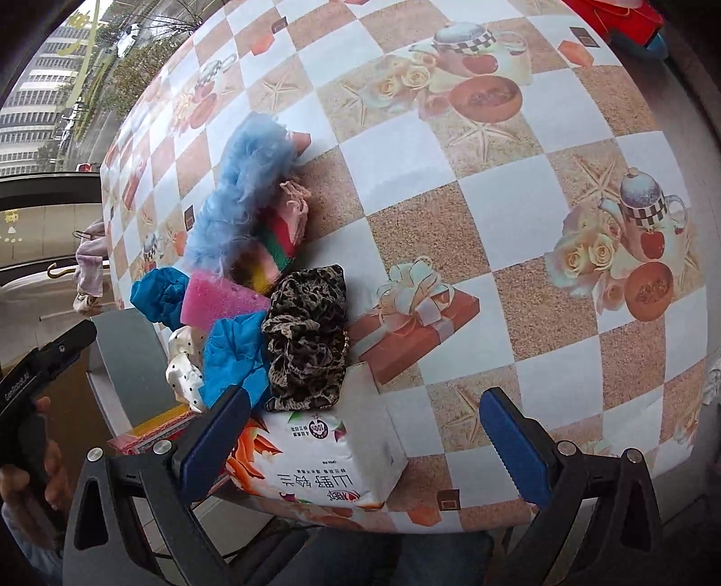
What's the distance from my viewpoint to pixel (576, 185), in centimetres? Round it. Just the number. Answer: 13
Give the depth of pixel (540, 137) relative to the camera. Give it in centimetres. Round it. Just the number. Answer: 13
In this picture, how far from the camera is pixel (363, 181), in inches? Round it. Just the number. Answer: 7
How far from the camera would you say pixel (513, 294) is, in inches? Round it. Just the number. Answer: 6
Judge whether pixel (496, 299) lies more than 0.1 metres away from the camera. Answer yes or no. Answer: Yes.
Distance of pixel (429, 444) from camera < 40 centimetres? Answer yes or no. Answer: Yes.
